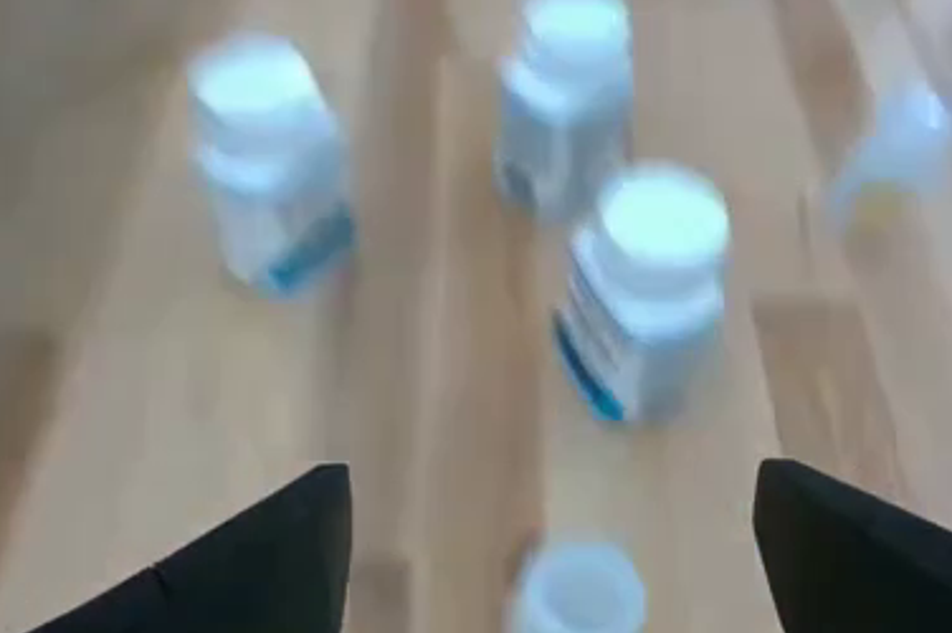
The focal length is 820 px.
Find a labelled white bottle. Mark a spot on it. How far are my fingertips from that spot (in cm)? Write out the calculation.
Where the fingertips would meet: pixel (554, 501), depth ≈ 11.0 cm
Labelled white bottle: pixel (568, 67), depth ≈ 29.6 cm
Forward = object depth − fingertip depth = 29.6 − 11.0 = 18.6 cm
Right of the fingertips ≈ 2.2 cm
Down from the fingertips ≈ -12.4 cm
Total distance = √(forward² + right² + down²) = √(18.6² + 2.2² + (-12.4)²) = 22.5 cm
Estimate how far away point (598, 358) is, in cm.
27.6
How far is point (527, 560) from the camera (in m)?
0.270
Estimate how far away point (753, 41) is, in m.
0.438
